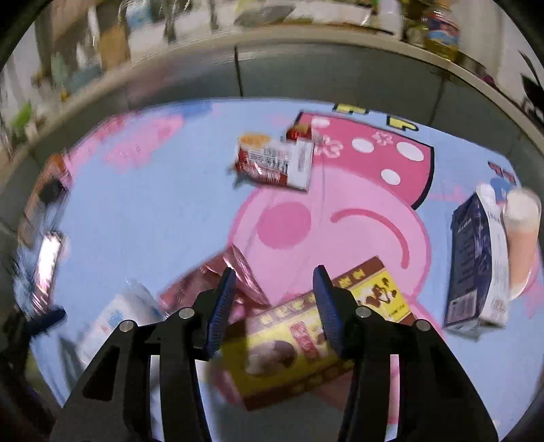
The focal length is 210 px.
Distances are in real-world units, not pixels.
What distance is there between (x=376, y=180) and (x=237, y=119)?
0.22 metres

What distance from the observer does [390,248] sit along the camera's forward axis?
0.16 meters

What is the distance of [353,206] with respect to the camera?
184mm

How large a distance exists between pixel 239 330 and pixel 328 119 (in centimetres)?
28.2

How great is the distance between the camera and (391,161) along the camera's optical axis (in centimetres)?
21.3

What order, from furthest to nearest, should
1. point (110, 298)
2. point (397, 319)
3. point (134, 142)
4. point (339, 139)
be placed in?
point (134, 142) > point (339, 139) > point (110, 298) > point (397, 319)

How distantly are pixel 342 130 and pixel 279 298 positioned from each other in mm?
225

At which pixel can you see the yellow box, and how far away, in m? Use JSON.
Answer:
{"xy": [316, 326], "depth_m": 0.112}

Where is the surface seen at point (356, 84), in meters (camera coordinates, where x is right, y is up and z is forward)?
(0.272, 0.451, 0.535)

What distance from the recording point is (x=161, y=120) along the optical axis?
336 millimetres

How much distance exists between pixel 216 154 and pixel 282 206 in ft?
0.39

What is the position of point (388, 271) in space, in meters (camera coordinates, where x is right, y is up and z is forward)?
(0.093, -0.040, 0.148)

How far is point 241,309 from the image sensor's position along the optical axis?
0.14m

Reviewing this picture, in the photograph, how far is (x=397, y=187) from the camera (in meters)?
0.19

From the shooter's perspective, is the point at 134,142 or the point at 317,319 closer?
the point at 317,319

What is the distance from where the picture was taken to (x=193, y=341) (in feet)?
0.21

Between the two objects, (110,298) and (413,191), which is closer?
(110,298)

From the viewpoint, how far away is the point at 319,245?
0.17 metres
